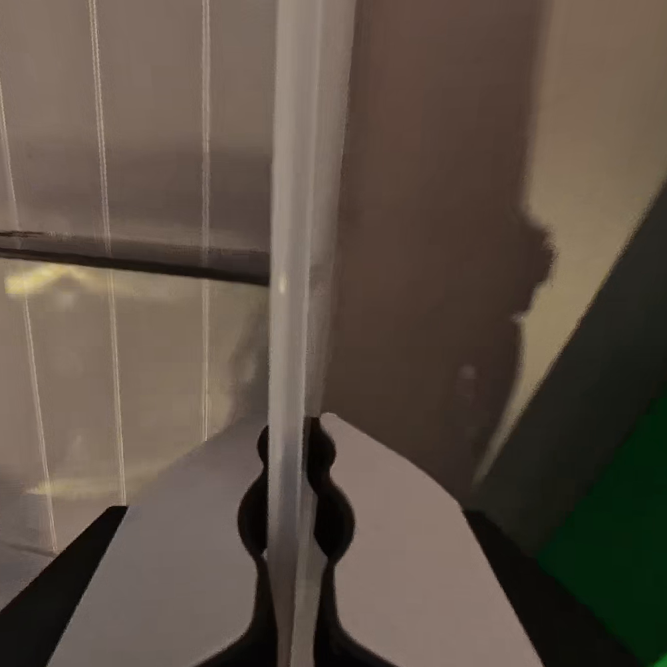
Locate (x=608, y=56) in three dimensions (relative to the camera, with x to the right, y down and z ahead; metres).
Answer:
(0.068, -0.066, 0.158)

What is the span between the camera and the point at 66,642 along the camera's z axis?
62 mm

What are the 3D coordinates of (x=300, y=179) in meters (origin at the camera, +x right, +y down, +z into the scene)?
(-0.006, -0.022, 0.090)

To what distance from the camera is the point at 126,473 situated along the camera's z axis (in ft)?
0.736

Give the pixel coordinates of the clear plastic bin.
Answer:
[312,87]

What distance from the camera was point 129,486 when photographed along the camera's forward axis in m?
0.226

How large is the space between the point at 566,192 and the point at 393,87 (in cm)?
5.7

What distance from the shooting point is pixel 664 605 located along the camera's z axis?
0.097m

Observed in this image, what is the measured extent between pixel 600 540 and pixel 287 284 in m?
0.116

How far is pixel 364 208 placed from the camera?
0.599ft

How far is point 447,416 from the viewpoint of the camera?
0.193 meters

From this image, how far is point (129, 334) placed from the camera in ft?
0.654

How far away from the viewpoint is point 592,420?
7.11 inches
